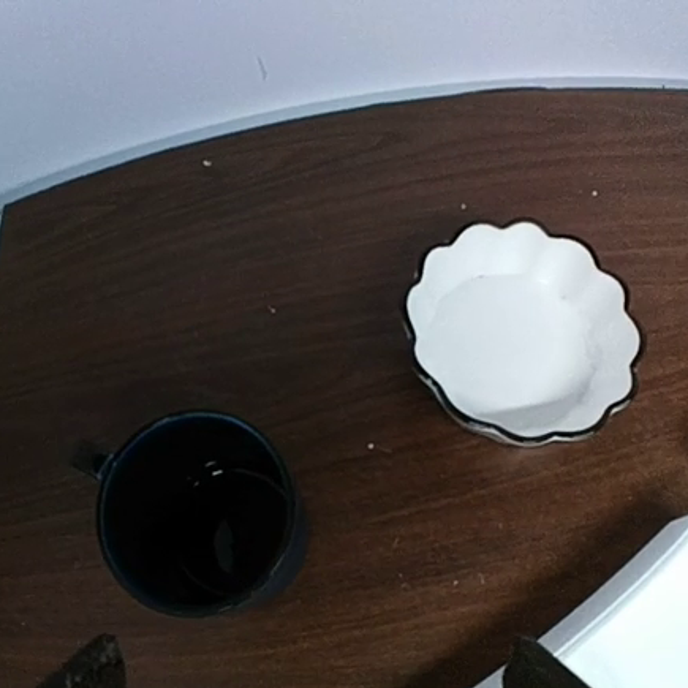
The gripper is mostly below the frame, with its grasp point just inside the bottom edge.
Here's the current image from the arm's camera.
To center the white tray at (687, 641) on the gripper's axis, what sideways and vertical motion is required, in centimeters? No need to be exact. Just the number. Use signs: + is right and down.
22, 14
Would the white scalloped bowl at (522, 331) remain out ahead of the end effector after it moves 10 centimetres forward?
Yes
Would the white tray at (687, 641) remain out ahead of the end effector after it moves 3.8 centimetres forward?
Yes
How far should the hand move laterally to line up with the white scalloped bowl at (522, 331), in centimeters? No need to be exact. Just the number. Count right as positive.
13
